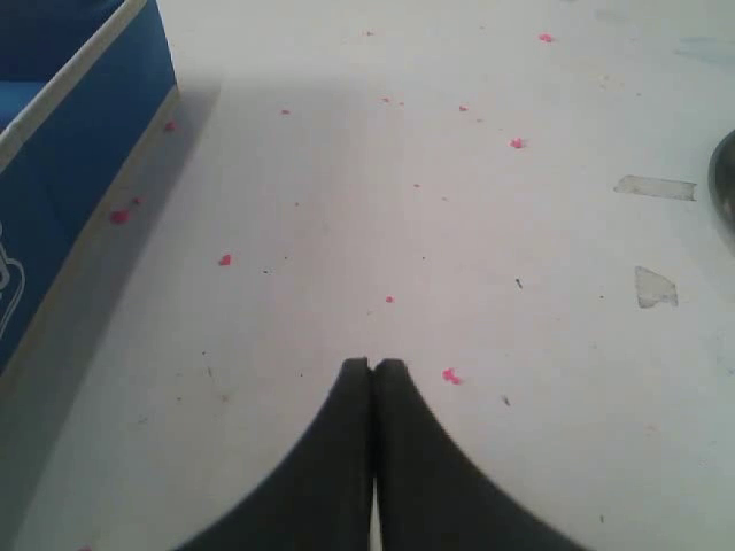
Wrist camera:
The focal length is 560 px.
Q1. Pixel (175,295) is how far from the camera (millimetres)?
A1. 302 mm

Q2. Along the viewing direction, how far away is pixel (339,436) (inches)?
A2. 3.3 in

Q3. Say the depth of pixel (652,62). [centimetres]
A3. 50.3 cm

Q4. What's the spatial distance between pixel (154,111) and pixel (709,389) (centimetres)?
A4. 38.2 cm

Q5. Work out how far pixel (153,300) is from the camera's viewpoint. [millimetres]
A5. 299 mm

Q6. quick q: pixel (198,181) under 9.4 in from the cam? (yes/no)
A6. no

